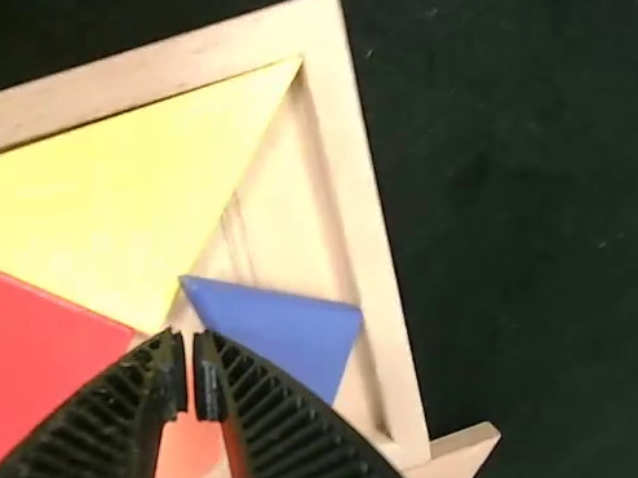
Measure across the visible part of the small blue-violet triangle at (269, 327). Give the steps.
True size ≈ 4.4 cm
Edges: (186, 297), (348, 357)
Apparent size = √((348 − 186)² + (357 − 297)²) = 173 px
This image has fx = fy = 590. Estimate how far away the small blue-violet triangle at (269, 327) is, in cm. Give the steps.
Distance from the camera = focal length × true size / apparent size = 590 × 4.4 / 173 = 15.0 cm
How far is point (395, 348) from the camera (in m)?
0.154
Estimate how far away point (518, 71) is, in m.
0.141
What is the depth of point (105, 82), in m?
0.124
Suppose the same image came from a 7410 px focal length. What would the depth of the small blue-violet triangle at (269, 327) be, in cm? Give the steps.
Distance from the camera = focal length × true size / apparent size = 7410 × 4.4 / 173 = 188.5 cm
